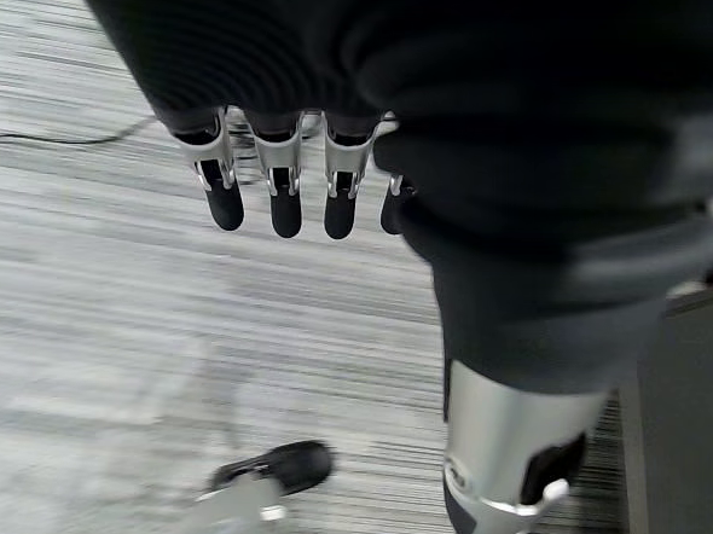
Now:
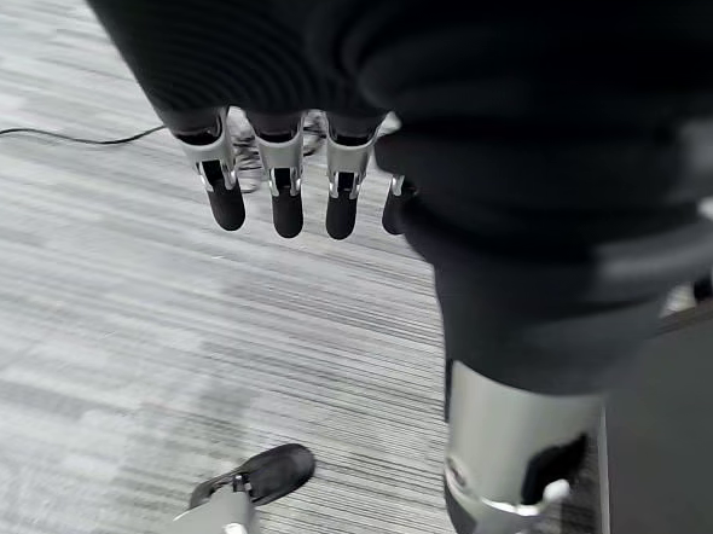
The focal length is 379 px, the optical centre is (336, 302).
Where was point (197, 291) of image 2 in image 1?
[205, 294]
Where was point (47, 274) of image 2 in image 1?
[48, 289]
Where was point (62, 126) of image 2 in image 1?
[46, 127]
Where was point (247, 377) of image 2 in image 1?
[265, 378]
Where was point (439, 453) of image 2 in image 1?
hidden
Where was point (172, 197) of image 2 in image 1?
[167, 197]
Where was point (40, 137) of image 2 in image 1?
[21, 142]
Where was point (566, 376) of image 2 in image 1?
on the gripper
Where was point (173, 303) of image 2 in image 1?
[181, 309]
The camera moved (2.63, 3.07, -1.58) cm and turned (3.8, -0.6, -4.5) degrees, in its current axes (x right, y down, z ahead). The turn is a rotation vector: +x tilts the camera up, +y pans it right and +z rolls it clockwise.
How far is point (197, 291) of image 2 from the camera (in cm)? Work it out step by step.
Same point in image 1: (205, 294)
Lens distortion: small
Without the rotation = (205, 294) rotated by (-3.8, 0.6, 4.5) degrees = (209, 309)
Parallax in y = 309 - 291 = 18 px
Pixels from centre = 309 - 302 = 7 px
Depth = (focal length * move down - pixels from centre * move ahead) / parallax = (379 * 3.07 - 7 * (-1.58)) / 18 = (1163.53 - (-11.06)) / 18 = 1174.59 / 18 = 65.3 cm
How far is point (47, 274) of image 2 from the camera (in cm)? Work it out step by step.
Same point in image 1: (48, 289)
Lens distortion: small
Without the rotation = (48, 289) rotated by (-3.8, 0.6, 4.5) degrees = (56, 292)
Parallax in y = 292 - 274 = 18 px
Pixels from centre = 292 - 302 = -10 px
Depth = (focal length * move down - pixels from centre * move ahead) / parallax = (379 * 3.07 - (-10) * (-1.58)) / 18 = (1163.53 - 15.8) / 18 = 1147.73 / 18 = 63.8 cm
